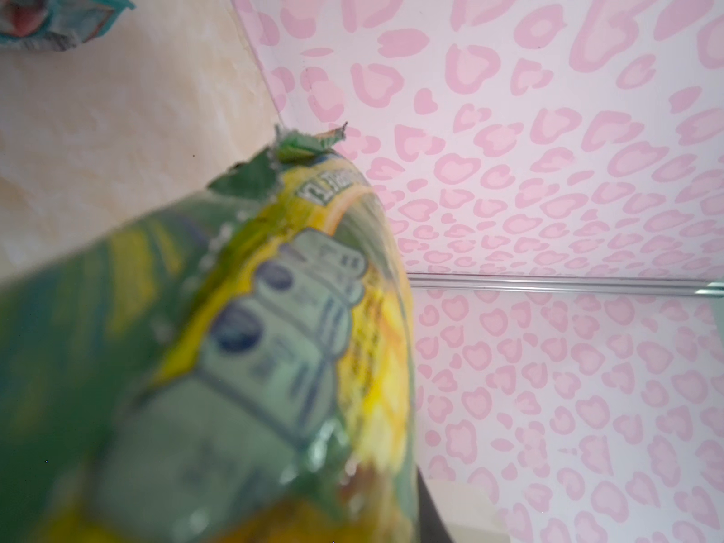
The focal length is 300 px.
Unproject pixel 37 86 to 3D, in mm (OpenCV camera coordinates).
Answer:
(-142, -76, 132)

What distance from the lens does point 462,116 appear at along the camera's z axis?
0.412m

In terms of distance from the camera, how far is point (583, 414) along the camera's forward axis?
0.729 metres

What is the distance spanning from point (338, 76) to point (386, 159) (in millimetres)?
147

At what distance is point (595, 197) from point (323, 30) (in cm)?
52.2

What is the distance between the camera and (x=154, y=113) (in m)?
0.194

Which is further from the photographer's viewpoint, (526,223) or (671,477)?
(671,477)

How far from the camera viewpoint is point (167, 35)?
203 millimetres

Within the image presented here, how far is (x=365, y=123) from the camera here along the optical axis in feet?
1.411

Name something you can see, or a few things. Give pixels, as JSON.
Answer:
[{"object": "green-yellow snack pouch", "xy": [218, 352]}]

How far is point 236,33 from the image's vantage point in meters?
0.285

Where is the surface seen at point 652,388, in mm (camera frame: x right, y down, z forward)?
(696, 262, 731)

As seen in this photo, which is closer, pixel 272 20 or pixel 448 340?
pixel 272 20

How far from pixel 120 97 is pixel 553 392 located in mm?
919

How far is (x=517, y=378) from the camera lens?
772mm

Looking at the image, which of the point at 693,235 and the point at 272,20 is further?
the point at 693,235

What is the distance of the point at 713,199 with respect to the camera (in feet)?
1.765

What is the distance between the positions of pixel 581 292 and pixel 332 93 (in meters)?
0.811
